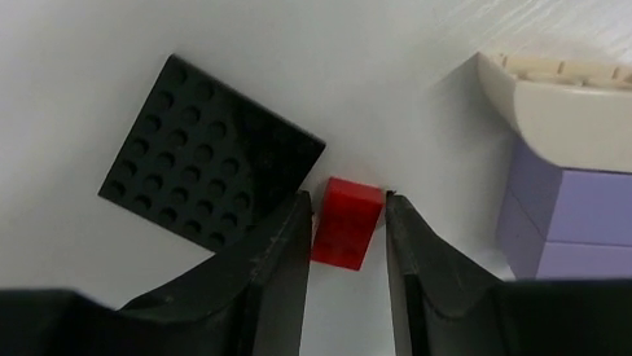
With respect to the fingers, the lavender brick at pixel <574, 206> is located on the right.
